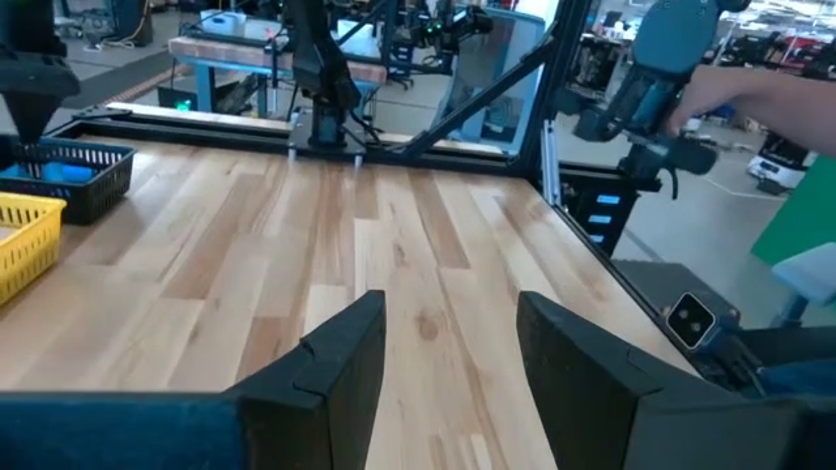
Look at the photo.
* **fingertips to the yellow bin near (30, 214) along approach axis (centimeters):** 25.4
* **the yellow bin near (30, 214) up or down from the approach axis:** down
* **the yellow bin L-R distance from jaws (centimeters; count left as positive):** 35.4
